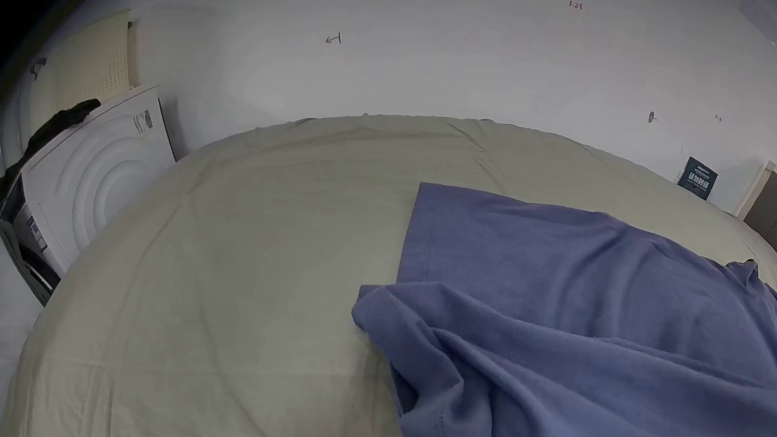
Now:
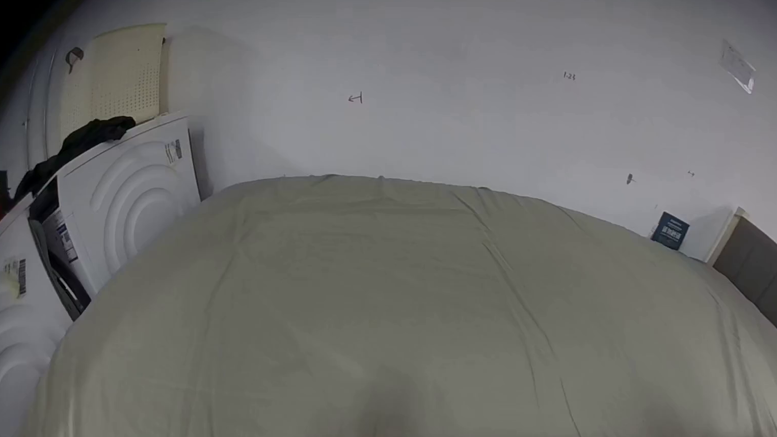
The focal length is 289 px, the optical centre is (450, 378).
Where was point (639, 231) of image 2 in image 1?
[664, 175]
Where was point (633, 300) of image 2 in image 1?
[669, 237]
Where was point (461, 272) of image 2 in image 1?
[440, 188]
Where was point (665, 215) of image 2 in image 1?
[691, 161]
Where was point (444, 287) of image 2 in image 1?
[412, 204]
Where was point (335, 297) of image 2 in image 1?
[265, 229]
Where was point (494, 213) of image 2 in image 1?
[493, 138]
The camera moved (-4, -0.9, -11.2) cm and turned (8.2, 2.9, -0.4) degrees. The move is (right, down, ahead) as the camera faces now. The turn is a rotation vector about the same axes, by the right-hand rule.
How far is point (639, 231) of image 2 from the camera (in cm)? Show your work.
Match in image 1: (664, 175)
Lens distortion: too large to triangulate
Depth by eye ≈ 94.2 cm
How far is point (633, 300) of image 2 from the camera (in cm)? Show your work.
Match in image 1: (669, 237)
Lens distortion: too large to triangulate
Depth by eye ≈ 46.3 cm
